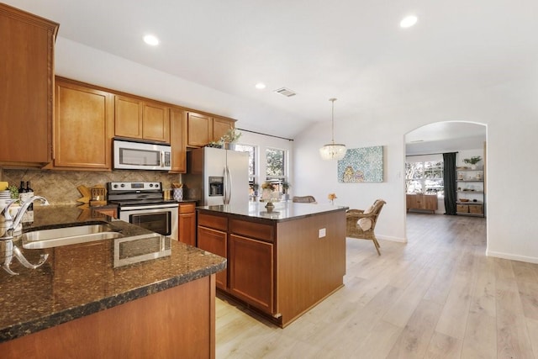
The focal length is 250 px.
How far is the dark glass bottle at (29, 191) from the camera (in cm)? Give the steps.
Edge pixels: (28, 180), (31, 211)
Physical size ~ 30.8 cm
Size in the image = sqrt((31 - 28)**2 + (211 - 180)**2) = 31 px
Depth = focal length * physical size / size in the image = 250 * 30.8 / 31 = 248.4 cm
